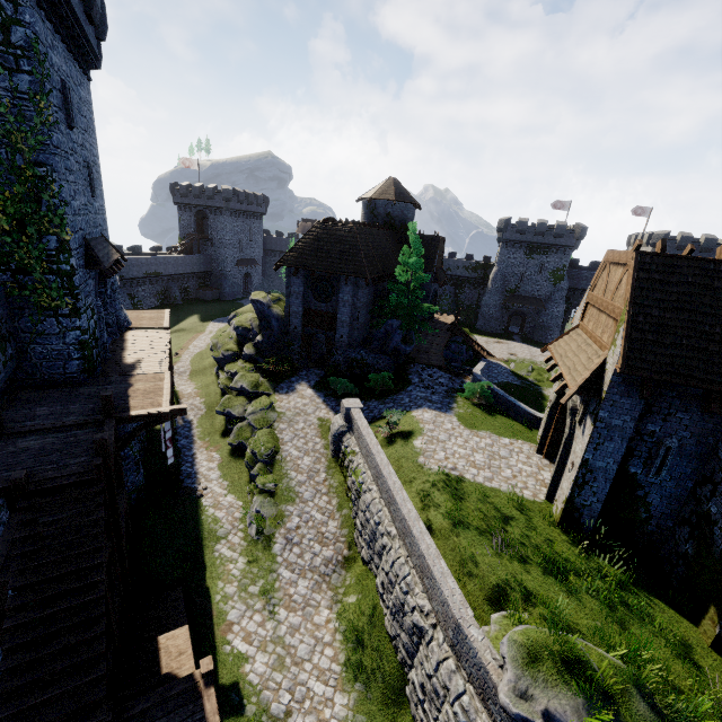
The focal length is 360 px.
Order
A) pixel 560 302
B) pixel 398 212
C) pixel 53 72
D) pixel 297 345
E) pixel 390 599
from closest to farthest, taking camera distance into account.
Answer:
pixel 390 599 → pixel 53 72 → pixel 297 345 → pixel 398 212 → pixel 560 302

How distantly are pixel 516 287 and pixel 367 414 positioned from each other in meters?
44.3

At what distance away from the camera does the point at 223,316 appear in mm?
49062

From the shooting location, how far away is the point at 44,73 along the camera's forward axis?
39.2ft

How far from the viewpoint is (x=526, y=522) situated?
40.8 ft

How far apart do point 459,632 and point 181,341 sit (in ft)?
130

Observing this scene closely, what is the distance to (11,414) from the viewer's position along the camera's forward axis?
12.6 metres

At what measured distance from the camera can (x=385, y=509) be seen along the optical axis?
13.9 m

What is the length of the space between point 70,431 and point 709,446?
19.8 m

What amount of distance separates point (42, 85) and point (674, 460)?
76.7 ft

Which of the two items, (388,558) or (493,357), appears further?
(493,357)

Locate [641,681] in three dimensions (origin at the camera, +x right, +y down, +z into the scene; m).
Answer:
(5.85, 6.69, 7.53)

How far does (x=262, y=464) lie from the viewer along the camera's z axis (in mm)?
18938

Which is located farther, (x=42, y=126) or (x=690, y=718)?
(x=42, y=126)

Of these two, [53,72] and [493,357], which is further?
[493,357]

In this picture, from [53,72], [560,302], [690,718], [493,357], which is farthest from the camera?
[560,302]

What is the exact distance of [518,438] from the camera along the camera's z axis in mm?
17906

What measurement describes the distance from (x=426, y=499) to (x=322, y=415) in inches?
405

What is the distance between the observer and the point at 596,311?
1350cm

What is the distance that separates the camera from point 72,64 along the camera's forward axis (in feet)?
52.1

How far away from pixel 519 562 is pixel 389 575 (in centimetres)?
413

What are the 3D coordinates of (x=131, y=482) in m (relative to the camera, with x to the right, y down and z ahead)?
(-10.44, 5.52, 16.42)

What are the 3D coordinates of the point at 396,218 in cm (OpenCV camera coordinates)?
(344, -1381, 3494)
